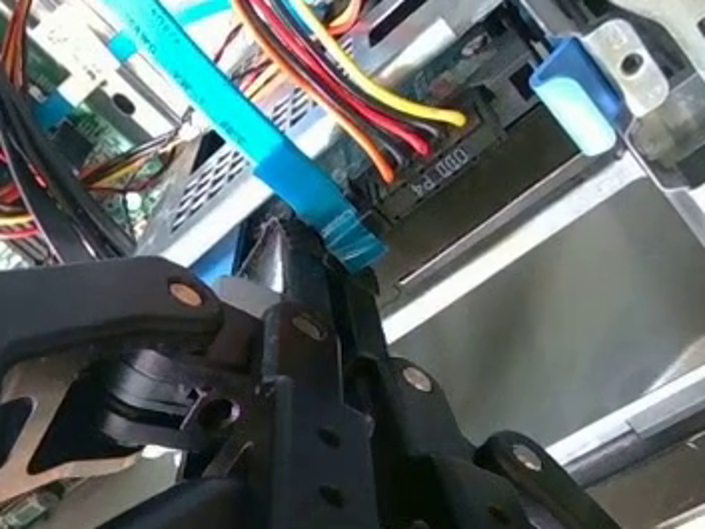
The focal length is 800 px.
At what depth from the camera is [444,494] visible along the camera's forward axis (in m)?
0.094

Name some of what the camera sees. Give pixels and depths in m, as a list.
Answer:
- black plug [430, 164]: 0.140 m

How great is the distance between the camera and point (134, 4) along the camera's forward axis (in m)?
0.138

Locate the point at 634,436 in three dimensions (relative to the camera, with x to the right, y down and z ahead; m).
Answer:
(0.055, 0.034, 0.161)

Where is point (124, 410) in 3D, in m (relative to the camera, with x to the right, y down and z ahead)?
(-0.030, 0.019, 0.103)

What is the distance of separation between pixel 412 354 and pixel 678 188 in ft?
0.442

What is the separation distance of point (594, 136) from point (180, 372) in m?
0.077

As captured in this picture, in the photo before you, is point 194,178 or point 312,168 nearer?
point 312,168

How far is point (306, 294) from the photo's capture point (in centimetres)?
13.0

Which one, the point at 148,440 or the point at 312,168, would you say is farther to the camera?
the point at 312,168

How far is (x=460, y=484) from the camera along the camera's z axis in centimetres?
9.6

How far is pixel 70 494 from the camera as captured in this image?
39.1 cm

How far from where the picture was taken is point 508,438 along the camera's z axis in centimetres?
12.1

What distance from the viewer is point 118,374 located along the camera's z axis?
0.332 feet

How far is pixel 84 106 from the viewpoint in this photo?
281 mm

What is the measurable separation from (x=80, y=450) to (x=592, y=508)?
72 millimetres

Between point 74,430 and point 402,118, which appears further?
point 402,118

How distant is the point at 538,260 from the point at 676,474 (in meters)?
0.103
